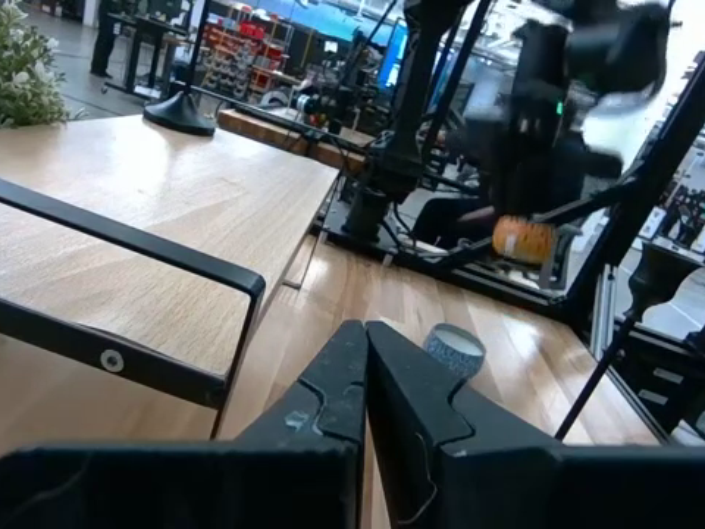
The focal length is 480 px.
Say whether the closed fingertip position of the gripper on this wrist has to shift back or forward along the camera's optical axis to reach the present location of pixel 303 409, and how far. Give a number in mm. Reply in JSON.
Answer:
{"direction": "back", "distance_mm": 44}

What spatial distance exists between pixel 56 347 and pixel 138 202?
15.2 cm

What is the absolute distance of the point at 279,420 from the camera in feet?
0.204

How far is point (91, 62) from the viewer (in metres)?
3.213

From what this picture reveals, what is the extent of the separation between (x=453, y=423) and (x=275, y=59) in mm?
2999

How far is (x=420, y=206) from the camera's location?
892 mm

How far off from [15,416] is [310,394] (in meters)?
0.263

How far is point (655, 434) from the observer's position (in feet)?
1.830

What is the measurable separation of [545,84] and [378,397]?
487 millimetres

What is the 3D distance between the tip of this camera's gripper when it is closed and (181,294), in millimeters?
112

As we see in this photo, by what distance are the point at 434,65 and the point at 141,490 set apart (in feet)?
2.368

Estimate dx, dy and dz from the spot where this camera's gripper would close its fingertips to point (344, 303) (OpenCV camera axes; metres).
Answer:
(-0.013, 0.027, 0.468)

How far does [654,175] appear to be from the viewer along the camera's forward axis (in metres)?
0.738

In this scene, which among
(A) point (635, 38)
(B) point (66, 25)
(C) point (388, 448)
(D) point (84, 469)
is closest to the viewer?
(D) point (84, 469)

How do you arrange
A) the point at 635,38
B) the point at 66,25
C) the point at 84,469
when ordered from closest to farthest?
1. the point at 84,469
2. the point at 635,38
3. the point at 66,25

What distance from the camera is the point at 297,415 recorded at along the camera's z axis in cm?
6.4

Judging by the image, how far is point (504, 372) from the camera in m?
0.562

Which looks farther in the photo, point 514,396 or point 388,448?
point 514,396

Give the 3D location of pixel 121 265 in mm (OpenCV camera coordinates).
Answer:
(-99, 0, 197)

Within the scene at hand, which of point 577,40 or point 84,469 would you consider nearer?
point 84,469

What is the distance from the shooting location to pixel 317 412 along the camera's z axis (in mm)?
65

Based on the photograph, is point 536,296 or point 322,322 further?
point 536,296

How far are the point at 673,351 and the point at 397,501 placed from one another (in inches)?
40.37

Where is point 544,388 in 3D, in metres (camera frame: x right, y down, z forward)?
(0.219, 0.143, 0.559)

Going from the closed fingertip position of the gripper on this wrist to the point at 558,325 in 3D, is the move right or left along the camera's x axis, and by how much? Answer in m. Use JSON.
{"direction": "right", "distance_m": 0.332}

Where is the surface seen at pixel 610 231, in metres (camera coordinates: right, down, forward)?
(0.404, -0.052, 0.775)

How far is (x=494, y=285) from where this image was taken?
0.817 m
